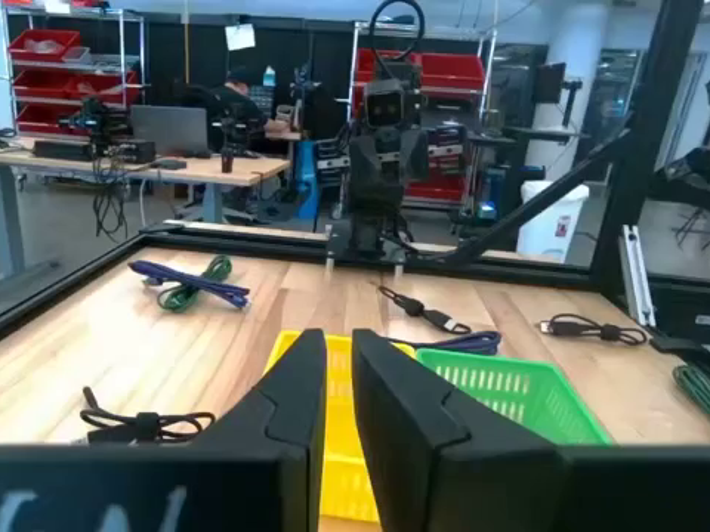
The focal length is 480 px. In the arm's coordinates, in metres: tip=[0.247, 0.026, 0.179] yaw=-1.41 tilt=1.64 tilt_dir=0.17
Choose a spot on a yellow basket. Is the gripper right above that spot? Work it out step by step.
Yellow basket: pixel (346, 503)
Where the gripper would land: below the picture
Offset right in the picture: about 0.031 m
Offset up in the picture: about 0.138 m
Picture right, in the arm's axes = (cos(yaw), sin(yaw)) = (cos(-1.41), sin(-1.41)) = (0.160, -0.987)
Picture up, in the arm's axes = (-sin(yaw), cos(yaw)) = (0.987, 0.160)
Move = offset right * picture right + offset up * picture up = 0.031 * (0.160, -0.987) + 0.138 * (0.987, 0.160) = (0.141, -0.009) m
New position = tip + move = (0.247, 0.026) + (0.141, -0.009) = (0.388, 0.017) m
Length of the move = sqrt(0.141^2 + (-0.009)^2) = 0.141 m
Lined up (within 0.02 m)? 0.141 >= 0.02, so no
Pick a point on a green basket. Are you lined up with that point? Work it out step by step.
Green basket: pixel (524, 389)
Where the gripper would land: below the picture
Offset right in the picture: about 0.185 m
Offset up in the picture: about 0.248 m
Picture right, in the arm's axes = (cos(yaw), sin(yaw)) = (cos(-1.41), sin(-1.41)) = (0.160, -0.987)
Picture up, in the arm's axes = (-sin(yaw), cos(yaw)) = (0.987, 0.160)
Move = offset right * picture right + offset up * picture up = 0.185 * (0.160, -0.987) + 0.248 * (0.987, 0.160) = (0.274, -0.143) m
New position = tip + move = (0.247, 0.026) + (0.274, -0.143) = (0.521, -0.117) m
Length of the move = sqrt(0.274^2 + (-0.143)^2) = 0.309 m
Lined up (within 0.02 m)? 0.309 >= 0.02, so no
